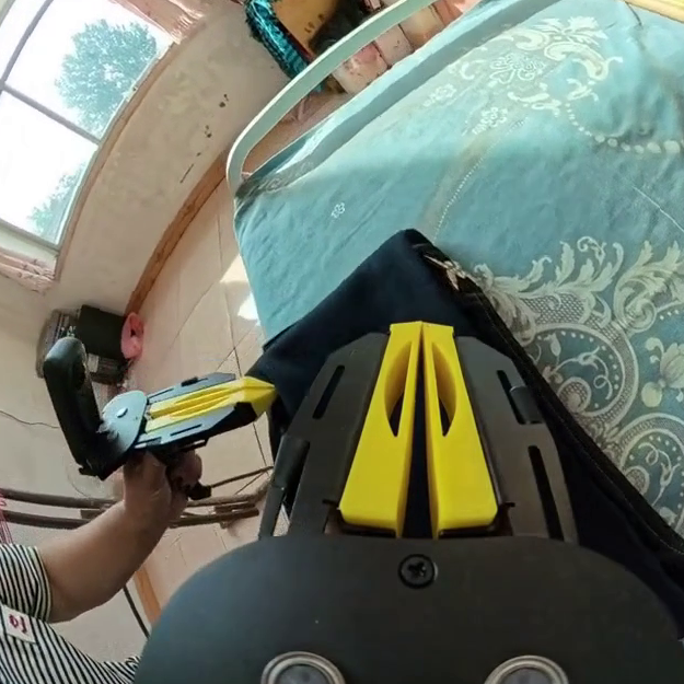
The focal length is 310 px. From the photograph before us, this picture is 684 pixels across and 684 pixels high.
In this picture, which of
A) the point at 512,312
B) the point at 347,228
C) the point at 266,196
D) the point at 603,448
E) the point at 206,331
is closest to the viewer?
the point at 603,448

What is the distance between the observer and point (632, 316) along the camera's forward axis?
0.635ft

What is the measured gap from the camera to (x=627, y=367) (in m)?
0.190

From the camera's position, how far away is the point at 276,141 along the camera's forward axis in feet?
7.158

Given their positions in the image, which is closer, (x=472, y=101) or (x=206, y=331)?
(x=472, y=101)

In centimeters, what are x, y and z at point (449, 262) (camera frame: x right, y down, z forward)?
(10.5, -8.1, 29.0)

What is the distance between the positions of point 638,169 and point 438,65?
44.0 cm

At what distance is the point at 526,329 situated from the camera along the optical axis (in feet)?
0.847

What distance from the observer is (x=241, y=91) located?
2.246 metres

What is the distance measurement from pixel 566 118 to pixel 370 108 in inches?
14.73

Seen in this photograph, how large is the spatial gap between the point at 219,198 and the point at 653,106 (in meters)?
3.161

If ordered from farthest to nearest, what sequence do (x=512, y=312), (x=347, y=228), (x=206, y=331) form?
(x=206, y=331), (x=347, y=228), (x=512, y=312)

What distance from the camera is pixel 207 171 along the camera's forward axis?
2.781m

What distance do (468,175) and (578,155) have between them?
14.2 cm

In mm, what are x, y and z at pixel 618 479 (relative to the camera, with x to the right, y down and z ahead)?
(203, 111, 156)

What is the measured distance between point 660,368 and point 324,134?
26.95 inches

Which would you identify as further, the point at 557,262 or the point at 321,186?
the point at 321,186

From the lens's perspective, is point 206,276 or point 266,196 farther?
point 206,276

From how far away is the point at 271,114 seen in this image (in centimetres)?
53.7

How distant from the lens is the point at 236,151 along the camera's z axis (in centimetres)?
57.8

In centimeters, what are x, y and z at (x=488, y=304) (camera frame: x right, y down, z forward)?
(12.9, -3.3, 25.0)

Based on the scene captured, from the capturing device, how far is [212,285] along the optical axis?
223.9 centimetres

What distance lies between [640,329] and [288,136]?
2.558 m
